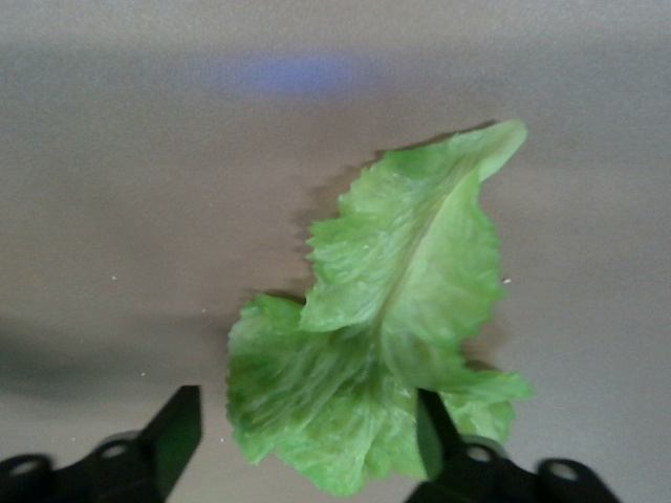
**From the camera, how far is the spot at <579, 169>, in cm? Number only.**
12.6

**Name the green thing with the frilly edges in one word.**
Lettuce

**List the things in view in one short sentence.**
A green lettuce leaf, a few tiny pale specks and two black gripper fingers are in view on a plain greyish surface.

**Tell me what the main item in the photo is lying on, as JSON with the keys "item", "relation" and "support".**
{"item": "lettuce leaf", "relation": "on", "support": "greyish surface"}

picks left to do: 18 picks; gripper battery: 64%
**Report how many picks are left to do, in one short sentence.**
There are 18 picks left to do.

